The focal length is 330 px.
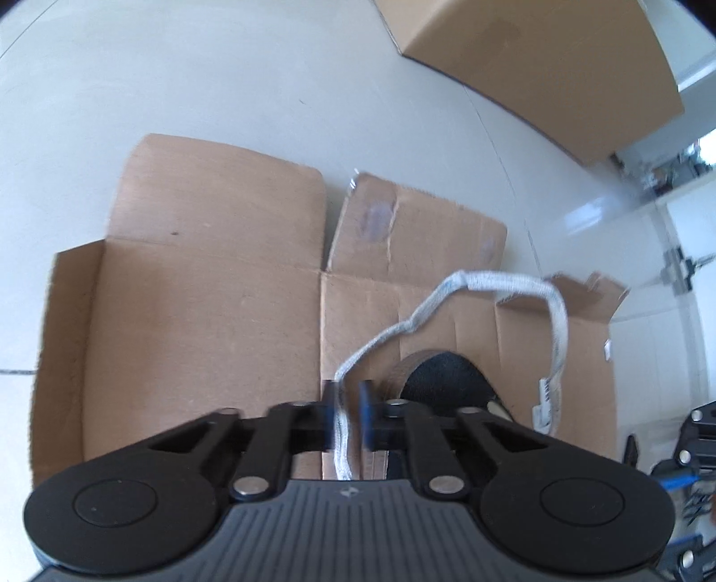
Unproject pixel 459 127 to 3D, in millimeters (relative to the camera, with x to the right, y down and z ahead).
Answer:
(127, -207, 327)

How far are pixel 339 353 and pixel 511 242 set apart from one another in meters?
0.226

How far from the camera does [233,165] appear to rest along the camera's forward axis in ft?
0.538

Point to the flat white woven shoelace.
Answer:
(488, 287)

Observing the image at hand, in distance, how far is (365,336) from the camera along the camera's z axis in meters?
0.191

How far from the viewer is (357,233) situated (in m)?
0.189

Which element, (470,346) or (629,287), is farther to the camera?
(629,287)

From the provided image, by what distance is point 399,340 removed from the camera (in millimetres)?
201

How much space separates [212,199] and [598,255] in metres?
0.575

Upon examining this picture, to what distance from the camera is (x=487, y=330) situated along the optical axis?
241 mm

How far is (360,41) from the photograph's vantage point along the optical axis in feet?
0.991

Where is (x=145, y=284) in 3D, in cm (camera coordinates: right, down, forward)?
(-9.9, -1.2, 14.0)

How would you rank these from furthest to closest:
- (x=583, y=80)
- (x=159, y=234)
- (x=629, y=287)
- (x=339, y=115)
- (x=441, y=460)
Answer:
(x=629, y=287) → (x=583, y=80) → (x=339, y=115) → (x=159, y=234) → (x=441, y=460)

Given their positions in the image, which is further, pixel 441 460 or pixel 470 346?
pixel 470 346

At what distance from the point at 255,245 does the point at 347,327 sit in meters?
0.067

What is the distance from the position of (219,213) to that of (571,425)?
0.362m

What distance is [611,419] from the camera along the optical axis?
12.81 inches

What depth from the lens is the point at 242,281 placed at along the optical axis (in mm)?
165
